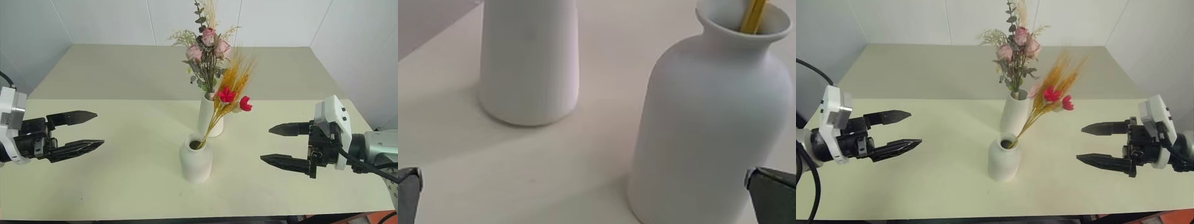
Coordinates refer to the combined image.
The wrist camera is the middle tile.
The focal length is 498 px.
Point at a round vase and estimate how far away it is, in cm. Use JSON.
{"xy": [710, 136], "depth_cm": 26.0}
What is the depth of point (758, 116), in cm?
25.2
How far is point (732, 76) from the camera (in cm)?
24.7
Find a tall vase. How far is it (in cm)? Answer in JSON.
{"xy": [529, 23], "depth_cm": 33.6}
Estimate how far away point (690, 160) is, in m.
0.270
